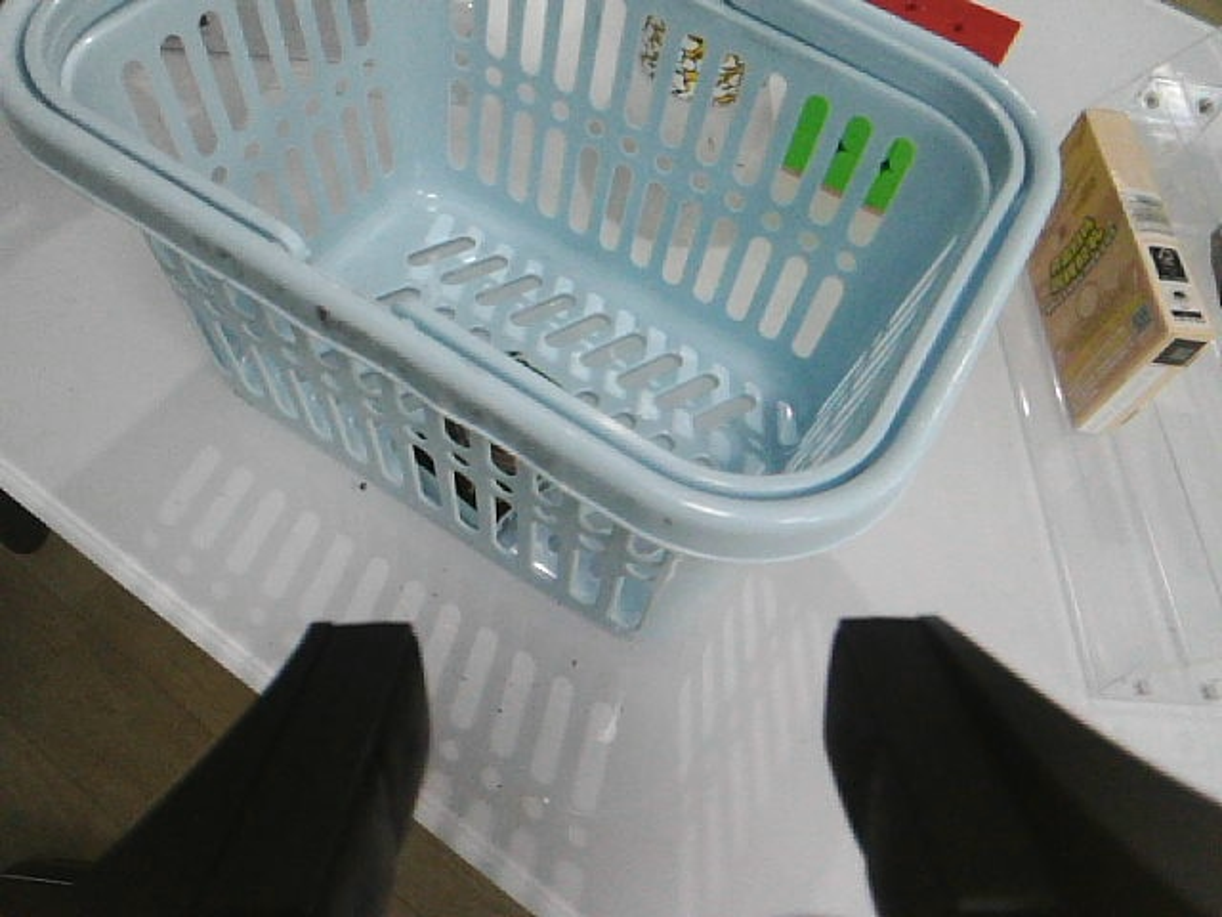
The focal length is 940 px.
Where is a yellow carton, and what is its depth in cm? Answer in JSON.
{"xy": [1117, 270], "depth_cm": 46.2}
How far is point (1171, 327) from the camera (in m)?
0.42
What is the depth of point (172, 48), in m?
0.36
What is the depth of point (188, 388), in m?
0.45
